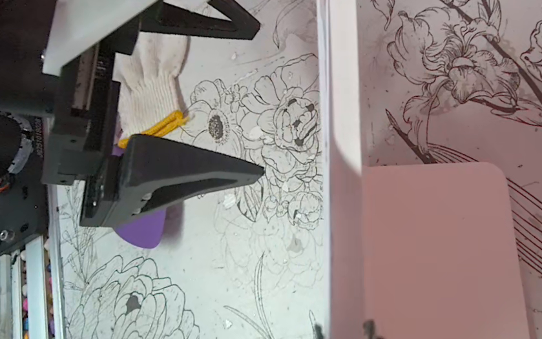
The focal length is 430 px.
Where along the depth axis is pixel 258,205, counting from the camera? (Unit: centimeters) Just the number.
36.5
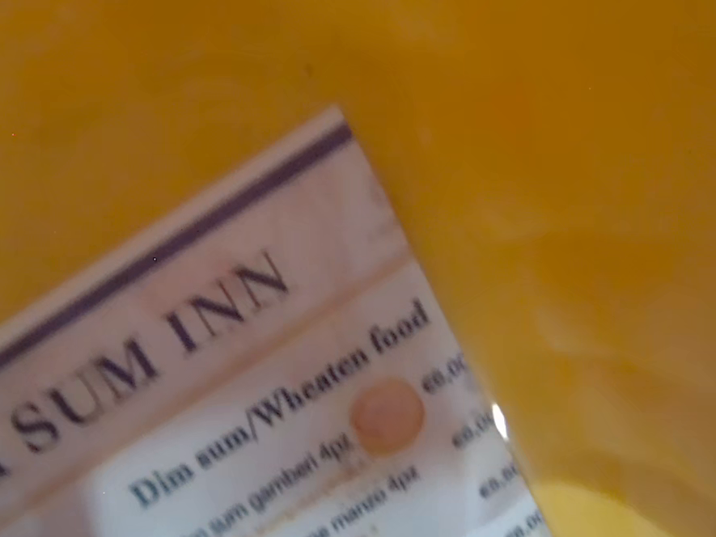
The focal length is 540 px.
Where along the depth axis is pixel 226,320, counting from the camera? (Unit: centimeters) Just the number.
8.8
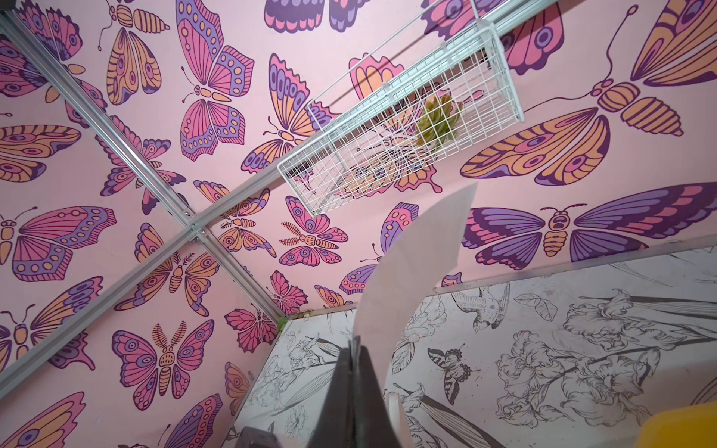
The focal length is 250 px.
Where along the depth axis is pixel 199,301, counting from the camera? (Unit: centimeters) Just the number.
70.7
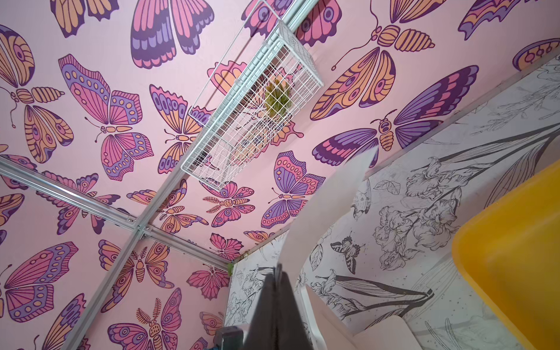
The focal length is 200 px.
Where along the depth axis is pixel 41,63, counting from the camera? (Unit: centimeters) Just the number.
42.1
